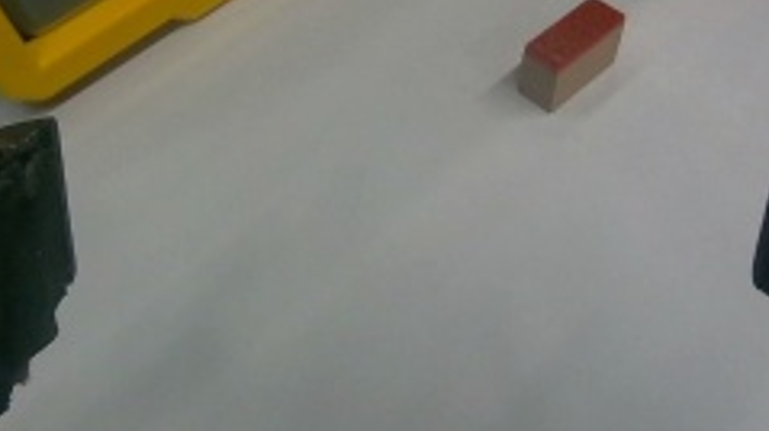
how long the small red stamp block is?
Answer:
About 4.2 cm, I think.
